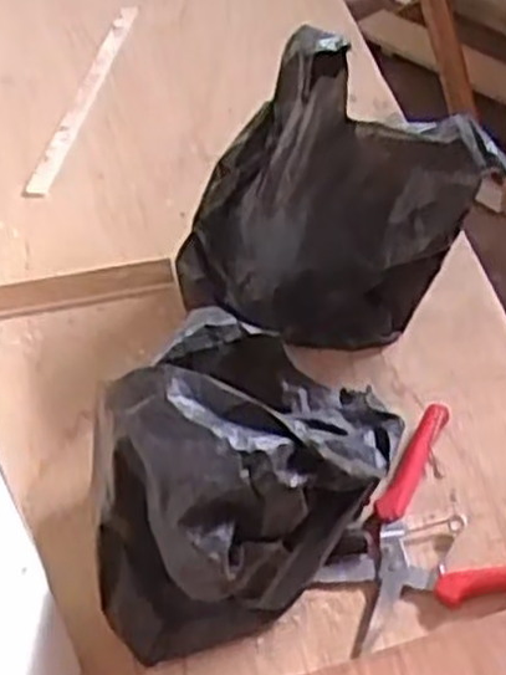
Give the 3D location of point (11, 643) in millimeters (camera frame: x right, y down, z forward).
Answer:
(-116, 148, 479)

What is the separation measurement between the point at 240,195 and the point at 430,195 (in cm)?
14.1

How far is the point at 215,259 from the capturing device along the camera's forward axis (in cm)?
69.6

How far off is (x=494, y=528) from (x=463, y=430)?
77 millimetres

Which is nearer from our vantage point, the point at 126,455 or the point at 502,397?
the point at 126,455

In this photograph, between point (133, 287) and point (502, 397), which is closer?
point (502, 397)

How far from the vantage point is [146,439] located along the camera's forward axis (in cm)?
49.1

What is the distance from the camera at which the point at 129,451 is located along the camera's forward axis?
0.502m

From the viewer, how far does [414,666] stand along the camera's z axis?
531mm

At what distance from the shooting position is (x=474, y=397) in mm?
668

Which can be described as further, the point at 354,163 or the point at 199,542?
the point at 354,163

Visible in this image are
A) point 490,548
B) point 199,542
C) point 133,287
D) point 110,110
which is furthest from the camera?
point 110,110

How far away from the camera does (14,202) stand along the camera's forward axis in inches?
33.29

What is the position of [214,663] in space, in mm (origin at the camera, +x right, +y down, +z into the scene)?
(-21, 187, 557)

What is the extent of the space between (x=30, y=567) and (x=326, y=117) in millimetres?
338

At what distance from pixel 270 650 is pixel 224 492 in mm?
134

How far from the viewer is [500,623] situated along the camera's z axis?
54.6cm

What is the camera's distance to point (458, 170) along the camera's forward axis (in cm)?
63.6

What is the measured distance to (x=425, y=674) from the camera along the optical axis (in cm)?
52.9

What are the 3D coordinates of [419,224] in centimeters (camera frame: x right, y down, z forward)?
(11.4, -7.8, 64.9)

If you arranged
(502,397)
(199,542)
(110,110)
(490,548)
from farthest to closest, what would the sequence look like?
1. (110,110)
2. (502,397)
3. (490,548)
4. (199,542)

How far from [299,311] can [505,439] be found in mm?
167

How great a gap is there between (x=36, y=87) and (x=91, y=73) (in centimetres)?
5.6
